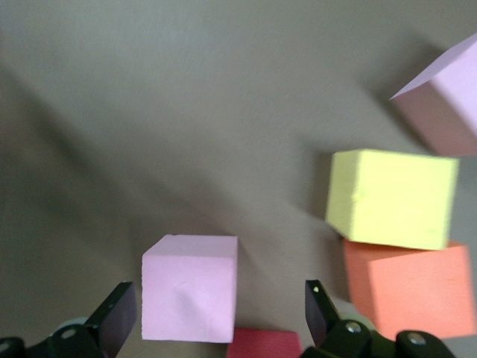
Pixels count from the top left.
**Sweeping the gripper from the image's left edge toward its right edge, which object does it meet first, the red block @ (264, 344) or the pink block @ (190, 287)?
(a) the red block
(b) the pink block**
(b) the pink block

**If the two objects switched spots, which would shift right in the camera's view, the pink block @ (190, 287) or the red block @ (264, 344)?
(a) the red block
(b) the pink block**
(b) the pink block

